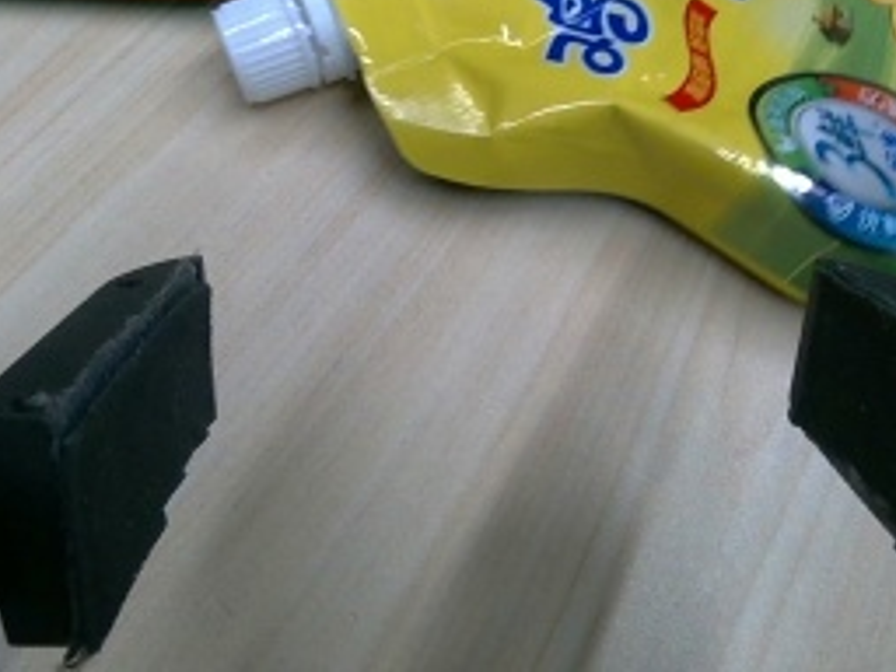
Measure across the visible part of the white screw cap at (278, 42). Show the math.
Physical size ≈ 2.2 cm
Opposite edges: (233, 60), (337, 21)
Size in the image = √((337 − 233)² + (60 − 21)²) = 111 px
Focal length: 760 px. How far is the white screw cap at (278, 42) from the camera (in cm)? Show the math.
Distance = focal length × physical size ÷ size in the image = 760 × 2.2 ÷ 111 = 15.1 cm
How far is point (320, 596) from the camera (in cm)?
11.3
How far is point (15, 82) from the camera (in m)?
0.148
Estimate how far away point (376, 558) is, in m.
0.116
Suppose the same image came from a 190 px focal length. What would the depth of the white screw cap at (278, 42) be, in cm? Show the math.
Distance = focal length × physical size ÷ size in the image = 190 × 2.2 ÷ 111 = 3.8 cm
